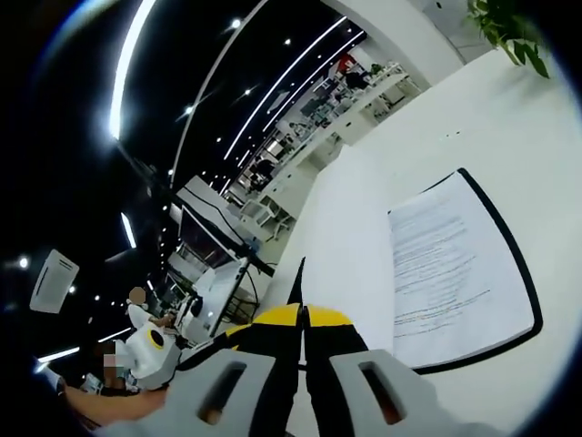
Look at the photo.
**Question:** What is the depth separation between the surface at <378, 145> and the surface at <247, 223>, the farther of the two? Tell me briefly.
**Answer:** Estimated 283.3cm.

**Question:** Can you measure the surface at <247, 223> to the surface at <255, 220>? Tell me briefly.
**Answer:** Around 19.7cm.

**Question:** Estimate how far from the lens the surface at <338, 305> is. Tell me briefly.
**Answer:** Maybe 32.3cm.

